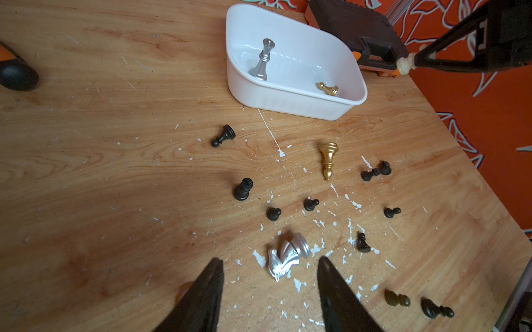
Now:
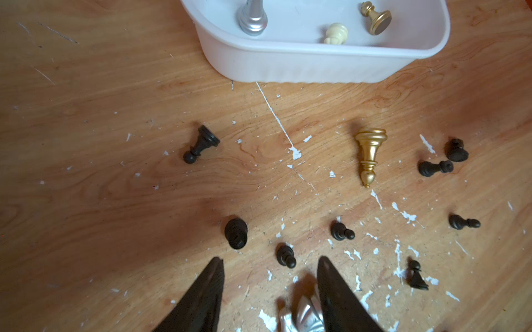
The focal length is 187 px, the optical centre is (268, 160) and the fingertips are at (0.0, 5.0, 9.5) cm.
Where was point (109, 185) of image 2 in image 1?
[161, 152]
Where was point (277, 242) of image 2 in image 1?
[268, 206]
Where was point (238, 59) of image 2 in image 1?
[253, 90]
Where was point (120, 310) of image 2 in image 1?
[157, 233]
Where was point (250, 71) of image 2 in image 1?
[257, 99]
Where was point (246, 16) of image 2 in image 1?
[255, 73]
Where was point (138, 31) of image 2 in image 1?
[189, 71]
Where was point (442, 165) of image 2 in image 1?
[373, 170]
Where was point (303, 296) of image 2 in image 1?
[285, 239]
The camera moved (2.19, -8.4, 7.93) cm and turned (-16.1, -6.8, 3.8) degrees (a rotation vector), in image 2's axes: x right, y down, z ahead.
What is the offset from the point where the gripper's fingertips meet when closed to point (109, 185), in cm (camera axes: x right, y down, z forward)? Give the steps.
In image 1: (161, 152)
Lens distortion: small
With the camera's turn undone = (161, 152) rotated by (16.1, 6.8, -3.8) degrees = (183, 106)
Disparity in y = 106 - 185 = -79 px
Pixels from centre = 106 - 160 = -54 px
Depth = (focal length · move down - pixels from centre · move ahead) / disparity = (187 · (-8.4) - (-54) · 7.93) / (-79) = (-1570.8 - (-428.22)) / (-79) = -1142.58 / (-79) = 14.5 cm
Right of the camera = (x - centre x) · depth / focal length = (109 - 268) · 14.5 / 187 = -12.3 cm
Down from the camera = (y - centre y) · depth / focal length = (185 - 160) · 14.5 / 187 = 1.9 cm
From the fingertips = (right, down, depth) - fingertips = (-12.3, 1.9, 14.5) - (0.0, 5.0, 9.5) = (-12.3, -3.1, 5.0) cm
Between the fingers? no
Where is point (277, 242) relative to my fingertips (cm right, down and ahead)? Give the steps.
In image 1: (268, 206)
Lens distortion: small
With the camera's turn undone = (268, 206) rotated by (16.1, 6.8, -3.8) degrees = (291, 152)
Disparity in y = 152 - 242 = -90 px
Pixels from centre = 152 - 160 = -8 px
Depth = (focal length · move down - pixels from centre · move ahead) / disparity = (187 · (-8.4) - (-8) · 7.93) / (-90) = (-1570.8 - (-63.44)) / (-90) = -1507.36 / (-90) = 16.7 cm
Right of the camera ≈ 0.8 cm
Down from the camera ≈ 6.9 cm
From the fingertips = (right, down, depth) - fingertips = (0.8, 6.9, 16.7) - (0.0, 5.0, 9.5) = (0.8, 1.9, 7.2) cm
Between the fingers? no
